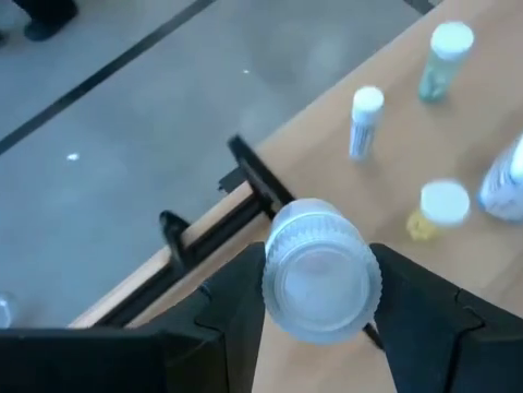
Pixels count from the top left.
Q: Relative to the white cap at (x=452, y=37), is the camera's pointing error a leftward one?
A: yes
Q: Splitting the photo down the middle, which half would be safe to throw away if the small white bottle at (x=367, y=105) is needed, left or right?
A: left
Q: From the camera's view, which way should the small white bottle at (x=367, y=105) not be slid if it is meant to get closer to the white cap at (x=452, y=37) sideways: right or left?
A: left
